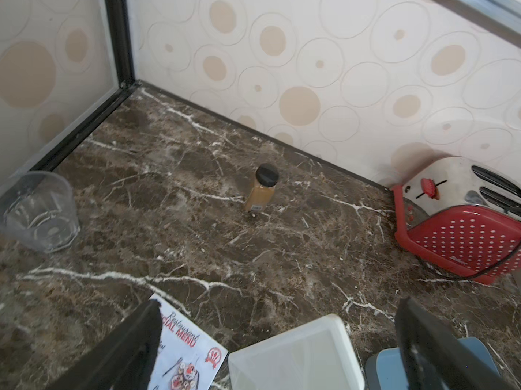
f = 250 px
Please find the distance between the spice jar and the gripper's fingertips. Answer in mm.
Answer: 353 millimetres.
